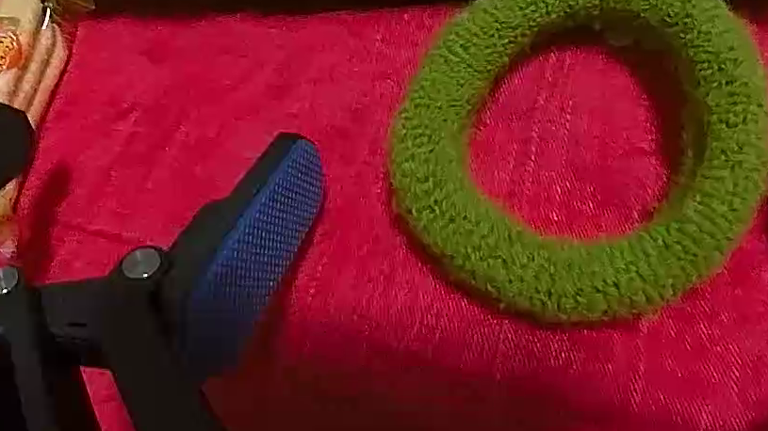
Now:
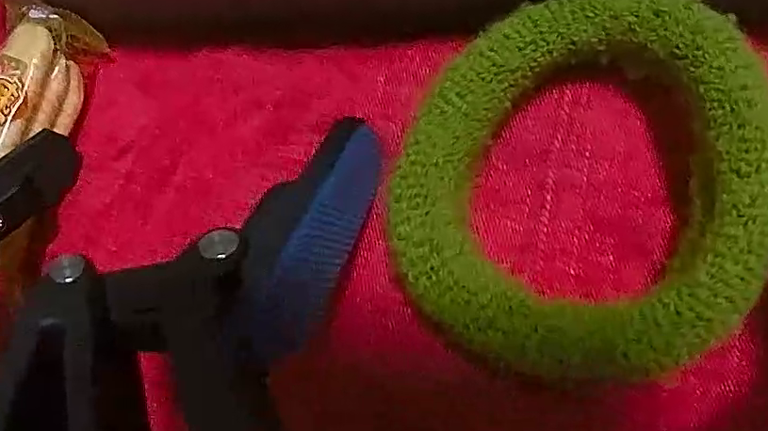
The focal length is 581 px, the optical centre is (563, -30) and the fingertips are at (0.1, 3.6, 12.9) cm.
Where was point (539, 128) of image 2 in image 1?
[526, 87]
